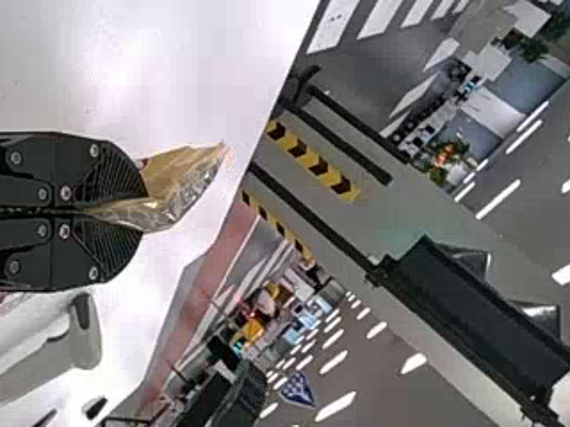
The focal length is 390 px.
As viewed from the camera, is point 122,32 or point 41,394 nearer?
point 122,32

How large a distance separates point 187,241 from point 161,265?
65mm

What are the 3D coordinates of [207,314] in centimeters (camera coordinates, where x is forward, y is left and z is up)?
(614.4, 125.1, -161.9)

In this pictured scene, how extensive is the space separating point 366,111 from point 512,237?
304.1 cm

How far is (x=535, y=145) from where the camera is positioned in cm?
937.7

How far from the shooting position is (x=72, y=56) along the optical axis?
0.26 meters

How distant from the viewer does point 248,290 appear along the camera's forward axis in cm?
818.2

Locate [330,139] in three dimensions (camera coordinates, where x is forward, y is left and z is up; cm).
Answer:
(236.9, -27.2, 45.0)

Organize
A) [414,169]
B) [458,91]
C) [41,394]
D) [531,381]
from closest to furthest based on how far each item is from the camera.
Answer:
1. [41,394]
2. [531,381]
3. [414,169]
4. [458,91]

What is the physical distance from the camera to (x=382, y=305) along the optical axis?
2.71 m

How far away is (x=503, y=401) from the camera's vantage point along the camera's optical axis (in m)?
2.51

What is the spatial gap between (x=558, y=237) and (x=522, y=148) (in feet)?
22.43

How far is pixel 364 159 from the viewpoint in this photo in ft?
7.70

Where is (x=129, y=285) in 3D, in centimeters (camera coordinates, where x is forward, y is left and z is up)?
(65.2, 27.0, -12.5)

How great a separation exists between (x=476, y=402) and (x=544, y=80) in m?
13.46

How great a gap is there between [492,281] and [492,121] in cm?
1327.5

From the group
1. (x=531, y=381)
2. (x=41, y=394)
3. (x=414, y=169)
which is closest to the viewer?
(x=41, y=394)

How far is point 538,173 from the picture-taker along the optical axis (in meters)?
7.36

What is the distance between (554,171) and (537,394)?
6306 millimetres

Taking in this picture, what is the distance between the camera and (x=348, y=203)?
2537 mm

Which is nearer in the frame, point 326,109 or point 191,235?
point 191,235

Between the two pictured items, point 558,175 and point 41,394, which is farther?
point 558,175

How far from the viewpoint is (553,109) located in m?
11.14
